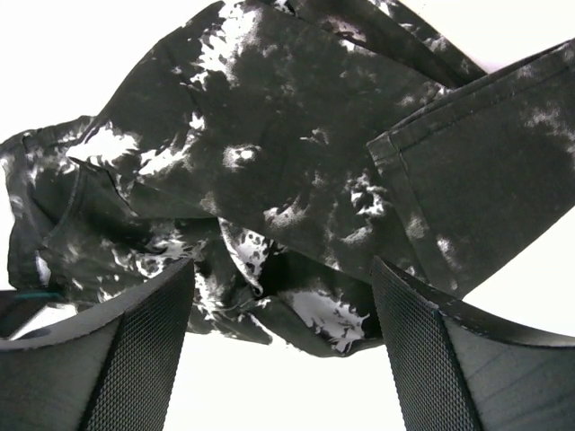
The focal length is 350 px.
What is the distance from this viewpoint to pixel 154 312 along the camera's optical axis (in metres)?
0.10

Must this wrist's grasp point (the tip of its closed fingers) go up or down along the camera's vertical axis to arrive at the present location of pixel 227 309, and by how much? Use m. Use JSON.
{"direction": "down", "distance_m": 0.066}

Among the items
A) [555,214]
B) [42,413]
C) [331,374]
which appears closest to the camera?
[42,413]

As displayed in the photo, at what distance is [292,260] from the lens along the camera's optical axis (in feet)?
1.09

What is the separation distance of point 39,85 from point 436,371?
49.5cm

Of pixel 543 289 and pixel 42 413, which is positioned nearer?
pixel 42 413

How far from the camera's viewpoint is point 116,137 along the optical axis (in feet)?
1.01

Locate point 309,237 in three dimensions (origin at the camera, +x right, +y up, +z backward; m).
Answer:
(0.020, -0.018, -0.293)

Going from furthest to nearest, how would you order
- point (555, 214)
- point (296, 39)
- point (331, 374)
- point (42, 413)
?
point (331, 374)
point (296, 39)
point (555, 214)
point (42, 413)

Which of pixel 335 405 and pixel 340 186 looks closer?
pixel 340 186

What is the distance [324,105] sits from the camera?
0.28 metres

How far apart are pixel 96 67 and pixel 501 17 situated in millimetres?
407

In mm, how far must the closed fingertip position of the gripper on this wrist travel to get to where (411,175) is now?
137

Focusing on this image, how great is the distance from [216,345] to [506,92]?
0.35 metres

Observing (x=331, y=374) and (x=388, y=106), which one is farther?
(x=331, y=374)

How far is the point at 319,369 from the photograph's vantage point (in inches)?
14.01

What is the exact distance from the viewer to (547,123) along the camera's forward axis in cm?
22.6

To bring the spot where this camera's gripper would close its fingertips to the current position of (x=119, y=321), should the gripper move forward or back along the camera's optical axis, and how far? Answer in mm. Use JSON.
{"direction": "back", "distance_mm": 65}

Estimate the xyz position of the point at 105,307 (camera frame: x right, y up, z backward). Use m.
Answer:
(-0.049, -0.025, -0.095)

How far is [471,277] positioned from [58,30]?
490 millimetres

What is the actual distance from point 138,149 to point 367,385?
31.1 centimetres

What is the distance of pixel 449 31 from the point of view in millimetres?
308

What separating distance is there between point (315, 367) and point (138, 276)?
0.20 metres

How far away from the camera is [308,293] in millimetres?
326

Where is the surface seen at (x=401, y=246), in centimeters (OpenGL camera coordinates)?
(8.9, -2.3, -26.9)

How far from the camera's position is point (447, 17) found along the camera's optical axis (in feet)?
1.01

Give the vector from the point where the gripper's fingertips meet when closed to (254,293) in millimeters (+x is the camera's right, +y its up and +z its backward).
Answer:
(-26, -49, -169)
